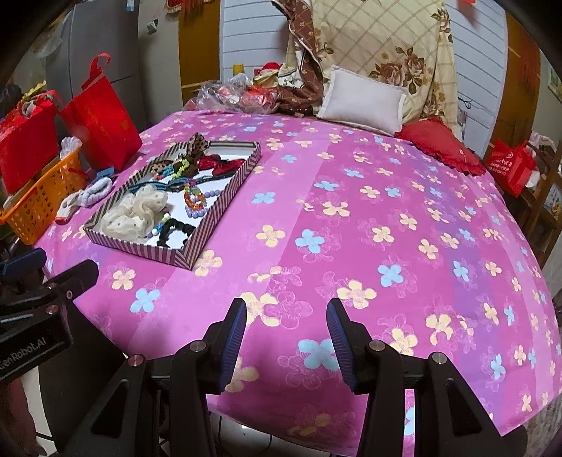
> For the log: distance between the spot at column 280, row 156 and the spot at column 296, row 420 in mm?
Approx. 477 millimetres
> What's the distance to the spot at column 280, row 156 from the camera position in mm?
Approx. 460 millimetres
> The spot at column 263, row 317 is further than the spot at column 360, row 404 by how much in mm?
Approx. 60 millimetres
